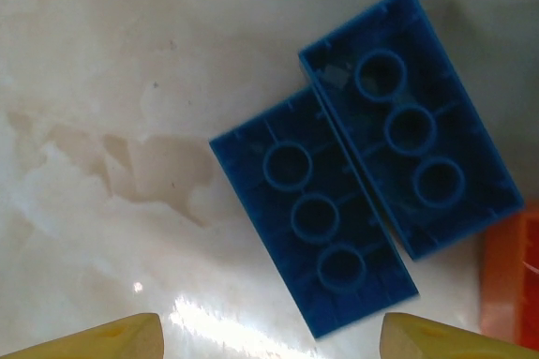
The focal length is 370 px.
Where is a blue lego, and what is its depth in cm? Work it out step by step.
Pixel: (292, 176)
Opposite edges: (260, 115), (367, 314)
Span in the image = √((367 − 260)² + (314 − 115)²) = 226 px
Physical span ≈ 6.3 cm
Depth = focal length × physical span ÷ span in the image = 370 × 6.3 ÷ 226 = 10.3 cm
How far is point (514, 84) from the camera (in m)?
0.111
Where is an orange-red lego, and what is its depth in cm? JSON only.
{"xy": [526, 268], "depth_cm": 10.0}
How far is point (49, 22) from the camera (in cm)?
12.2
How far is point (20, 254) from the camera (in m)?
0.136
